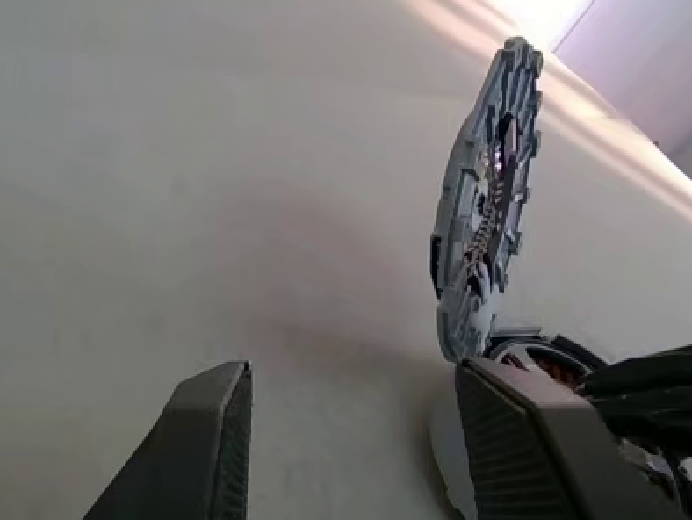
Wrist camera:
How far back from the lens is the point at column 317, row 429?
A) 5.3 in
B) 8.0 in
B
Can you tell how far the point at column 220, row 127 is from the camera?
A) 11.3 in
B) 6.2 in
A
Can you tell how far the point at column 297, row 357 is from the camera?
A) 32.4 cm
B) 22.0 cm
B
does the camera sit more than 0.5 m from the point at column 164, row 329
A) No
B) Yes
A
